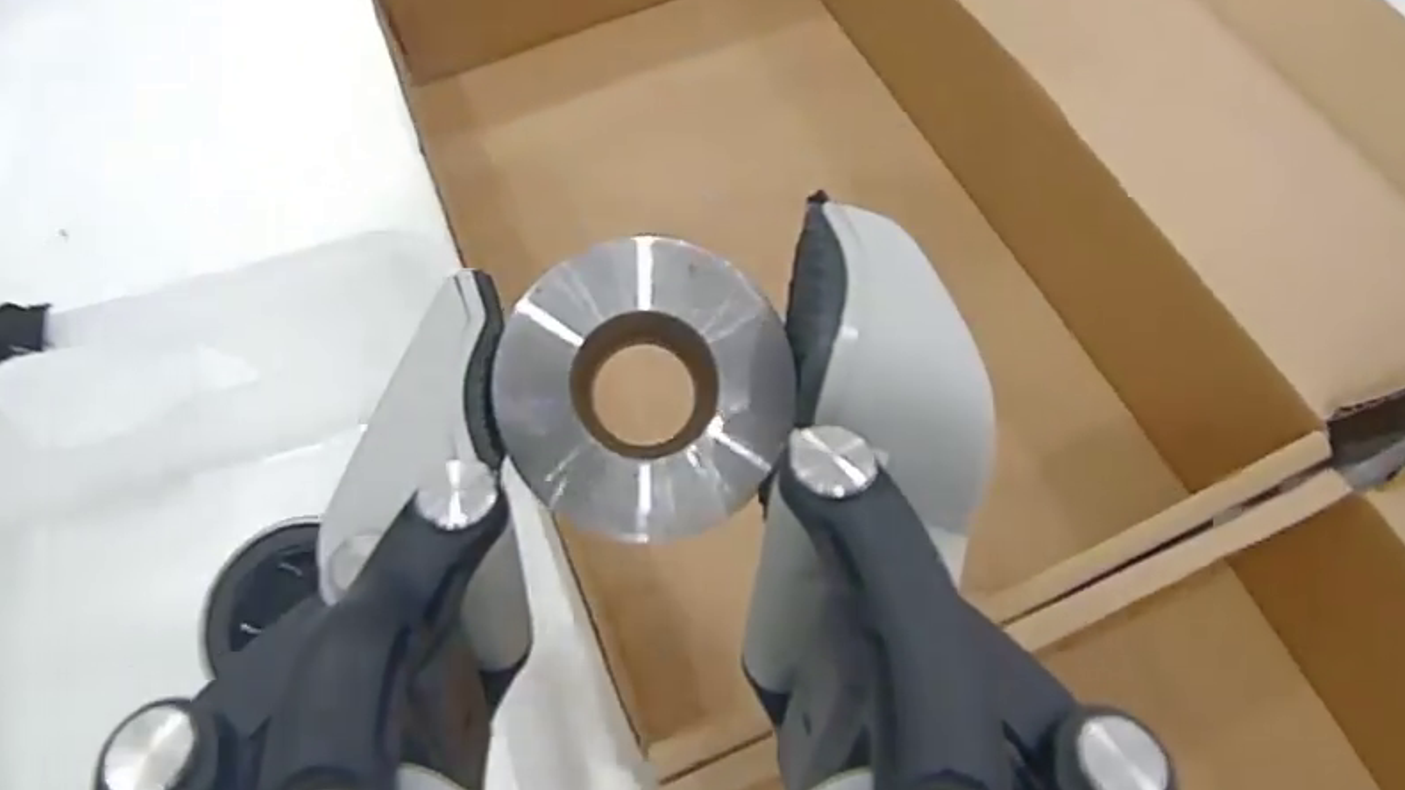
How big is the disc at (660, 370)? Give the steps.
Physical size ≈ 4.0 cm
Edges: (537, 494), (751, 281)
Size in the image = √((751 - 537)² + (494 - 281)²) = 302 px
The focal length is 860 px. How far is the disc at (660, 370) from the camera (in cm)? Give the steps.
Depth = focal length · physical size / size in the image = 860 · 4.0 / 302 = 11.4 cm
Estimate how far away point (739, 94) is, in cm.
39.2
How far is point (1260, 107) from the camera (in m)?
0.37
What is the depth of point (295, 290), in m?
0.25
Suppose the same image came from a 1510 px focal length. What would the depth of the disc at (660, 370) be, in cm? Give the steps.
Depth = focal length · physical size / size in the image = 1510 · 4.0 / 302 = 20.0 cm
